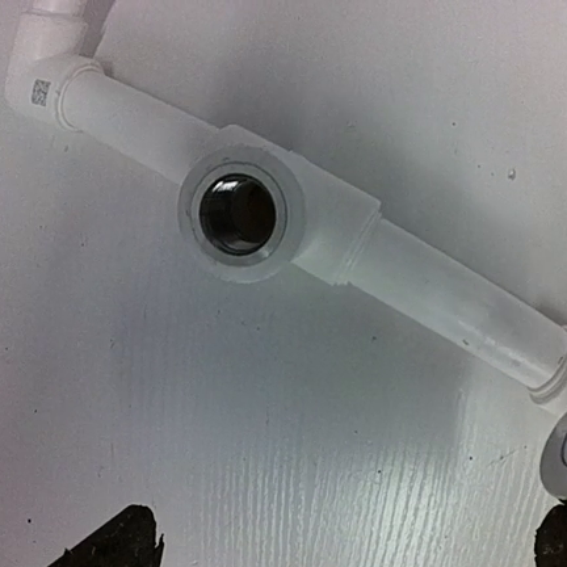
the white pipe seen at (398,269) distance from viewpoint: 15 cm
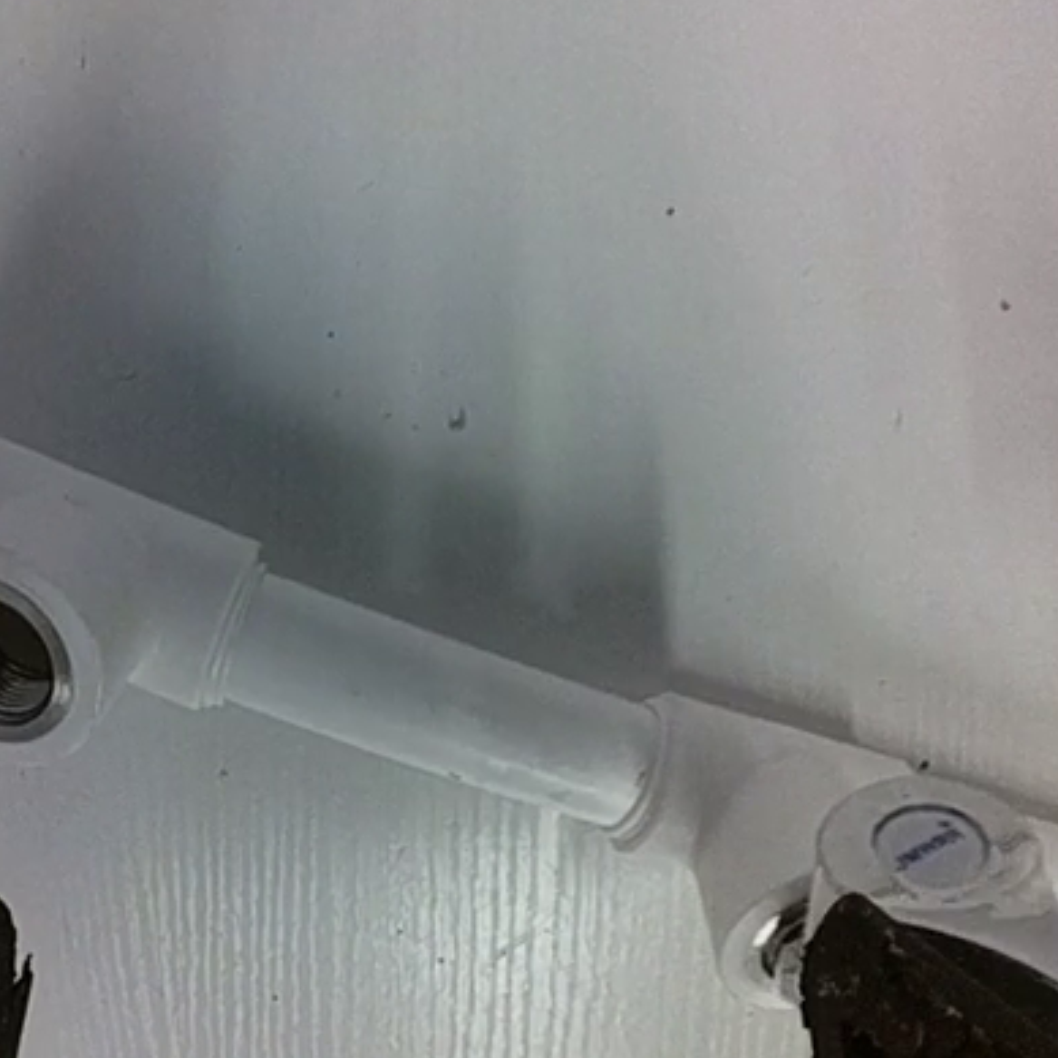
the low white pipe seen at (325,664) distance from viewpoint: 17 cm
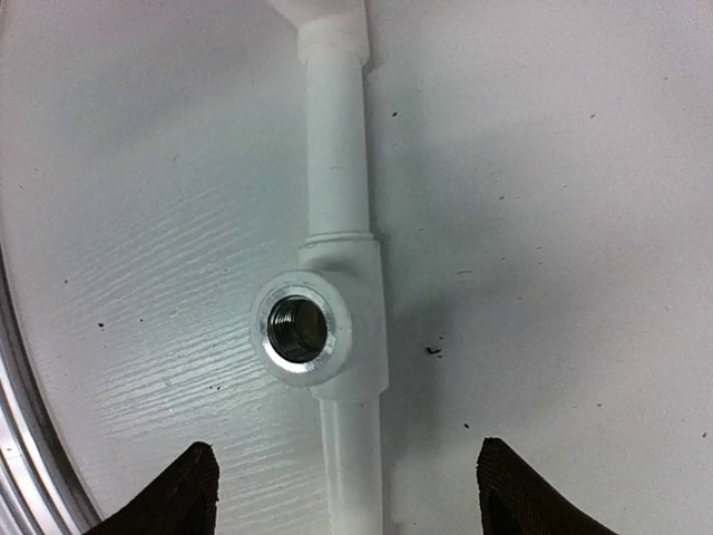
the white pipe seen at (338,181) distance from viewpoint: 17 cm
